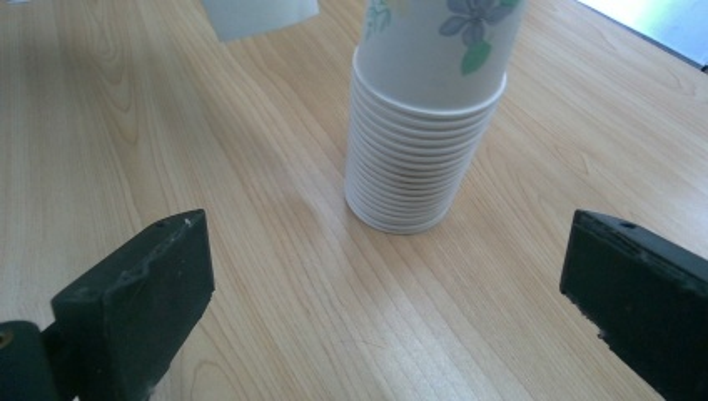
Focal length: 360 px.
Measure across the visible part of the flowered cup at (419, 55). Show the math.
True size ~ 6.2 cm
Endpoints: (356, 55), (508, 55)
Apparent size = 508 - 356 = 152 px
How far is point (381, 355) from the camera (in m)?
0.187
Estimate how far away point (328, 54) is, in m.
0.342
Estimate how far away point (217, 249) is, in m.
0.218
